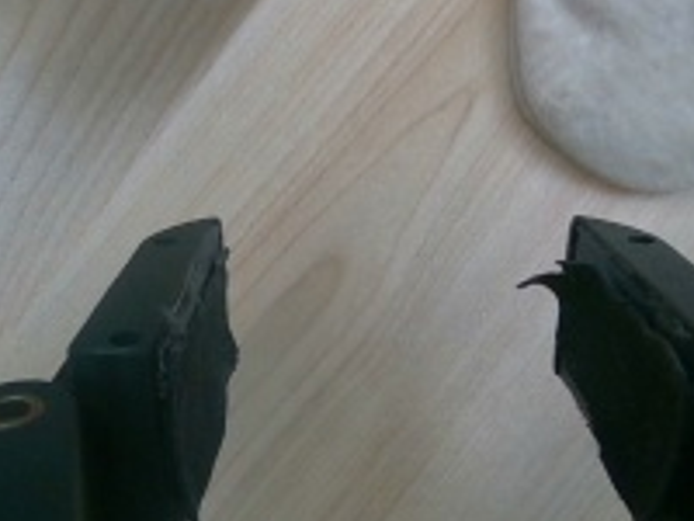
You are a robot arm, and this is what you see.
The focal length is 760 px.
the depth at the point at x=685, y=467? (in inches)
3.1

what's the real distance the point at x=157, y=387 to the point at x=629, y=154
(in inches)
5.3

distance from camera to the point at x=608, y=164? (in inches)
6.9

